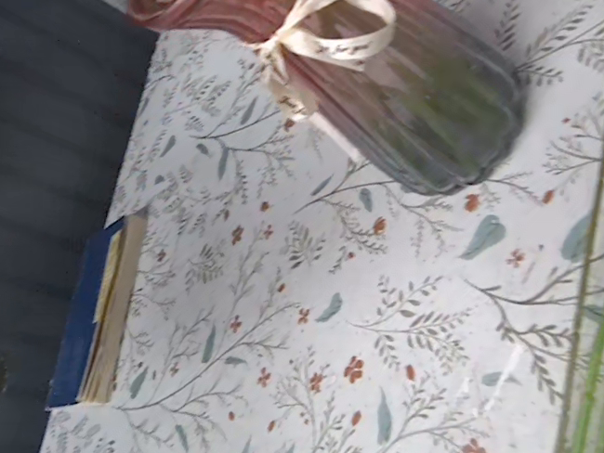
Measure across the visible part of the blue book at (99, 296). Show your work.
Physical size ≈ 18.7 cm
Edge pixels: (78, 403), (114, 222)
Size in the image = √((114 − 78)² + (403 − 222)²) = 185 px
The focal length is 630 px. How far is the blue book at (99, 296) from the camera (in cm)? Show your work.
Distance = focal length × physical size ÷ size in the image = 630 × 18.7 ÷ 185 = 63.7 cm
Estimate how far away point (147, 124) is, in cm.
78.3
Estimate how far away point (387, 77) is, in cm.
31.7
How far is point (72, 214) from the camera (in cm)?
79.7
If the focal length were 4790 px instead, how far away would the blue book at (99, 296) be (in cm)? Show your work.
Distance = focal length × physical size ÷ size in the image = 4790 × 18.7 ÷ 185 = 484.2 cm
